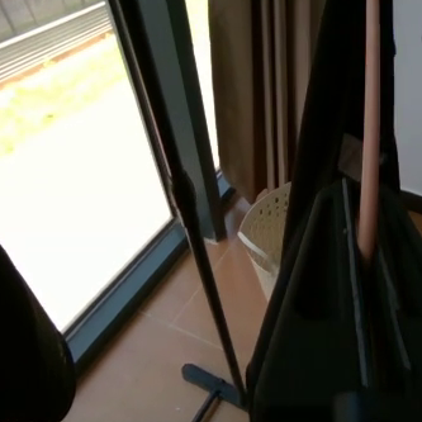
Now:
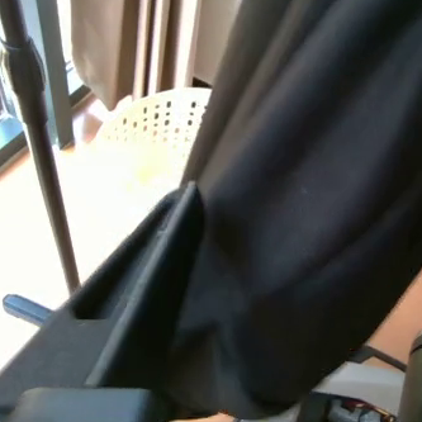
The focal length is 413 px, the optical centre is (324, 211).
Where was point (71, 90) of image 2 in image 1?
[221, 193]
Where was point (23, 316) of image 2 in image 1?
[195, 382]
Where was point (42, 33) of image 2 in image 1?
[198, 155]
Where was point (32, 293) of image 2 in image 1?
[202, 362]
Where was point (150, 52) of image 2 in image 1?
[276, 153]
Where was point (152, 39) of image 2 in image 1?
[277, 142]
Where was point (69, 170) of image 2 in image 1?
[223, 258]
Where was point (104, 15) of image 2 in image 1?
[240, 132]
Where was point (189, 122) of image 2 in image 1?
hidden
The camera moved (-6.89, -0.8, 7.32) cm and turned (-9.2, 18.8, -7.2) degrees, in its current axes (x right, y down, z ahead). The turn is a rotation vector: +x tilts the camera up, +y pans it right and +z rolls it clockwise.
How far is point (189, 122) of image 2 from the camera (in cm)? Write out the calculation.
Same point in image 1: hidden, so can't triangulate
Depth by eye ≈ 122.5 cm
